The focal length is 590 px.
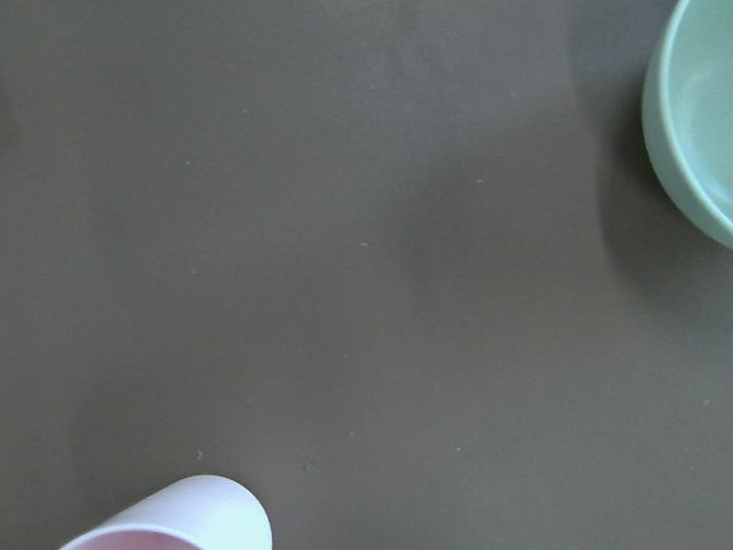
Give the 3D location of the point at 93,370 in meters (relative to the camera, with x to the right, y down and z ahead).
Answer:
(-0.123, 0.043, 0.263)

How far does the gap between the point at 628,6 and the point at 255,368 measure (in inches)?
9.17

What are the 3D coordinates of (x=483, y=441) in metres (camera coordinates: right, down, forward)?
(0.052, 0.073, 0.261)

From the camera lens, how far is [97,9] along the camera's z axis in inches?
10.50

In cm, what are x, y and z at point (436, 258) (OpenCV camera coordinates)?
(3.1, -0.7, 26.3)

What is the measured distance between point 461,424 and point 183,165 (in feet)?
0.560

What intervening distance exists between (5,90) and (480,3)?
0.221 metres

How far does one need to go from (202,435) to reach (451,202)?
0.500ft

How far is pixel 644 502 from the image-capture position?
10.21 inches

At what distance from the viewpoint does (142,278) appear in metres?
0.264

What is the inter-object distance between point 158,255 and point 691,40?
24.4cm

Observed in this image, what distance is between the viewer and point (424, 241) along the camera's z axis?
0.263 metres

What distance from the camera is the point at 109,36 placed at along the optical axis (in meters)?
0.266

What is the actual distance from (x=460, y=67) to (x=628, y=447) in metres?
0.184

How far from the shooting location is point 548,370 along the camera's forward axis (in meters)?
0.261

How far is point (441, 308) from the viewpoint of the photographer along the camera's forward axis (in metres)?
0.262

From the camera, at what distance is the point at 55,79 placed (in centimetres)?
26.6

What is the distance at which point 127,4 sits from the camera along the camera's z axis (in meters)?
0.267
